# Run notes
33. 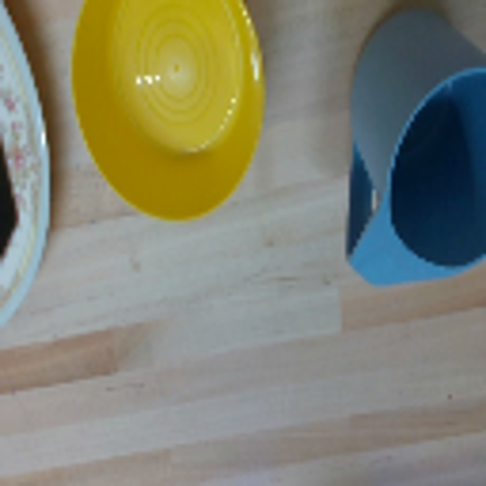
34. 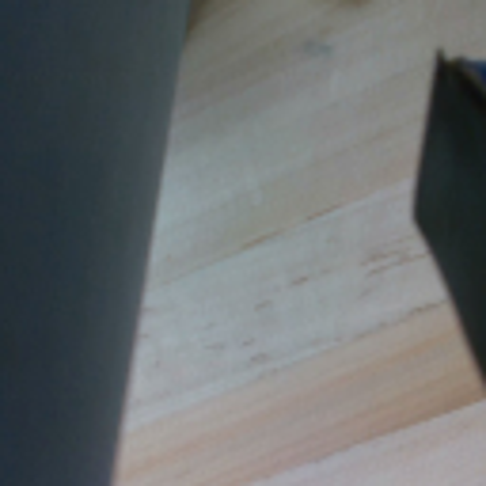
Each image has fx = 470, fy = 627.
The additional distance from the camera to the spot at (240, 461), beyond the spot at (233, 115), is 4.7 cm.
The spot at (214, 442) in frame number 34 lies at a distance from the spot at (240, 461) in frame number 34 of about 1.1 cm.
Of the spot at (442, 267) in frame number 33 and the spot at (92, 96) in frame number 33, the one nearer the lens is the spot at (442, 267) in frame number 33.
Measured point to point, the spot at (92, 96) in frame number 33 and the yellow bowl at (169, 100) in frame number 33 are 5.2 cm apart.
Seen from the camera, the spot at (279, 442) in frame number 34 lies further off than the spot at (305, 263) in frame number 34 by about 2.7 cm.
